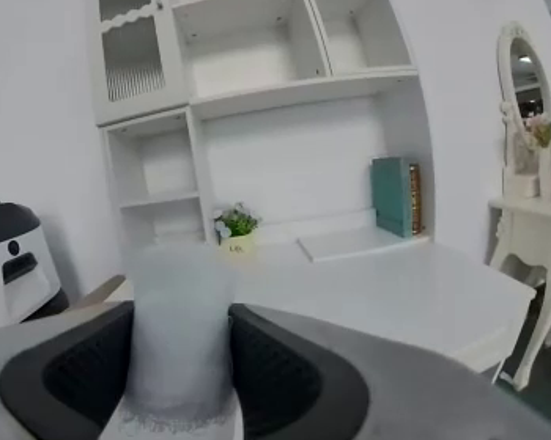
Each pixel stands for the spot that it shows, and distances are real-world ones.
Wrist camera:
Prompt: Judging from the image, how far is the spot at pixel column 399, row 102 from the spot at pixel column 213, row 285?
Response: 902 mm.

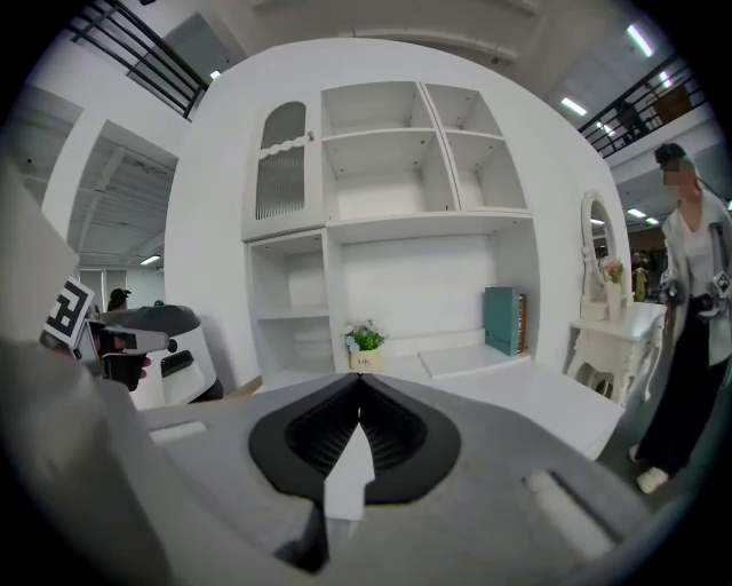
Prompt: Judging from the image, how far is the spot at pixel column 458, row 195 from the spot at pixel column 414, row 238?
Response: 268 mm.

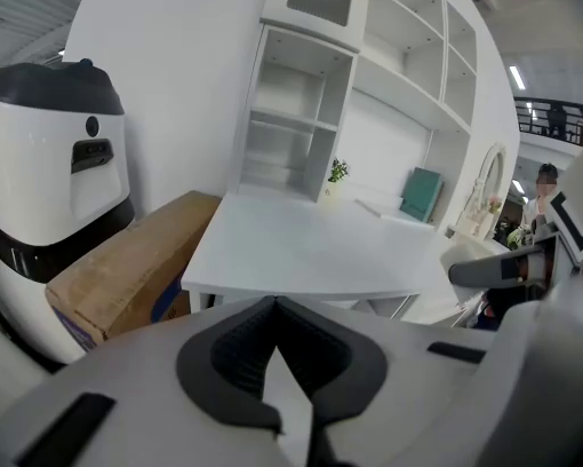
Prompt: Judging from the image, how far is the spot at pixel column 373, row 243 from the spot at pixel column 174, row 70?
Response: 913 mm.

